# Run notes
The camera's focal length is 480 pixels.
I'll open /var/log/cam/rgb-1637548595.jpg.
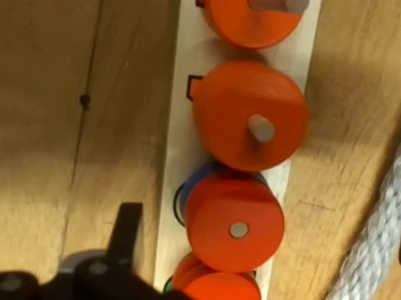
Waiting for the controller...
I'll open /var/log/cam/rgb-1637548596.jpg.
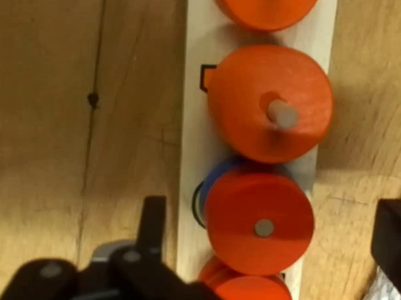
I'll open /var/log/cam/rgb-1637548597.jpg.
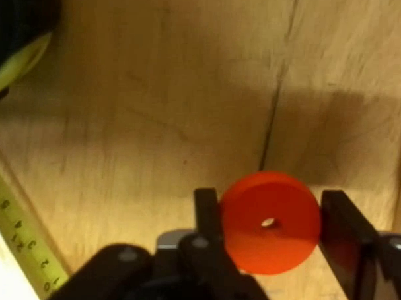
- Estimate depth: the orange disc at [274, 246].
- Close to 16.4 centimeters.
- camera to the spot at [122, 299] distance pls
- Roughly 10.7 centimeters.
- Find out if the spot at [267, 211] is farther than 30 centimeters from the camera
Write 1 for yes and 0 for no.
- 0
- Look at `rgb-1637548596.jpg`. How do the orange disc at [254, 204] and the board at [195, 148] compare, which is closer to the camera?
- It looks like the orange disc is nearer.
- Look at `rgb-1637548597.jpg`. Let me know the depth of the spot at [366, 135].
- It's roughly 18.6 centimeters from the lens.
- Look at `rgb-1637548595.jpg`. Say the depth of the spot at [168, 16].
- 18.9 centimeters or so.
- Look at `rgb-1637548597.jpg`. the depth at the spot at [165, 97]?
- Maybe 17.9 centimeters.
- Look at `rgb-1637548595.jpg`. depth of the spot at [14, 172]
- Close to 20.2 centimeters.
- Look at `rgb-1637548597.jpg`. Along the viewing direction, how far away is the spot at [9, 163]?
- Roughly 18.7 centimeters from the viewpoint.
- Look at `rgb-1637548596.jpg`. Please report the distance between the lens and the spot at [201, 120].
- The spot at [201, 120] sits about 18.4 centimeters away.
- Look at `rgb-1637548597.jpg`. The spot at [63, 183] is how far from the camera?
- The depth is 19.0 centimeters.
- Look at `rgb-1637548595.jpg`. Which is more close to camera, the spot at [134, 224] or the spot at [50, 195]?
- Looks like the spot at [134, 224].
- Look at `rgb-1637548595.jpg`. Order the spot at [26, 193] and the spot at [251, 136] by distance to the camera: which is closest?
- The spot at [251, 136] is nearer.
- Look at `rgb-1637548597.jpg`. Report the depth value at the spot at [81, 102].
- Its depth is about 17.9 centimeters.
